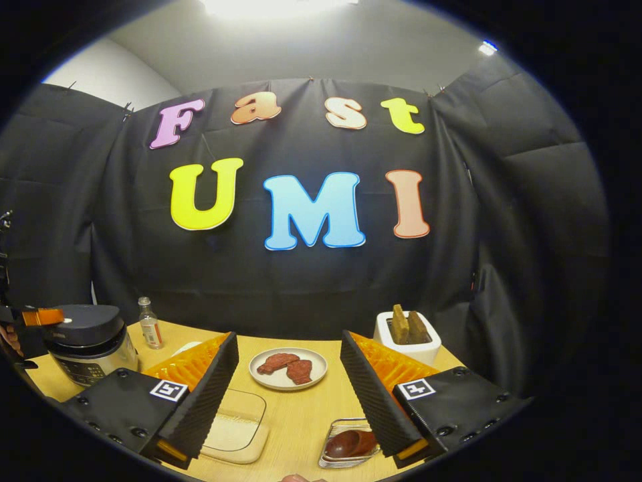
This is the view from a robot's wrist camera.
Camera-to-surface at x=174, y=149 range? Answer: ~70.4 centimetres
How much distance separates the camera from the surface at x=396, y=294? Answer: ~77.7 centimetres
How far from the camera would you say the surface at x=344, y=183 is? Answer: ~78.2 centimetres
